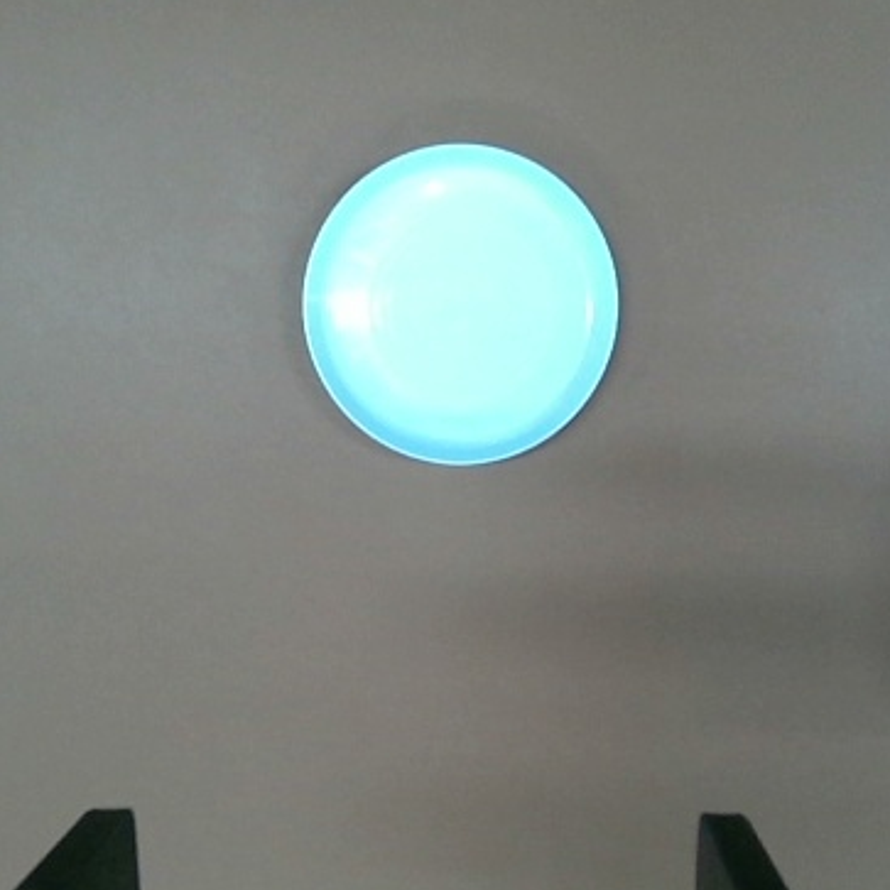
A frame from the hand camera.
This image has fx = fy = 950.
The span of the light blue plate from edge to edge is 18.7cm.
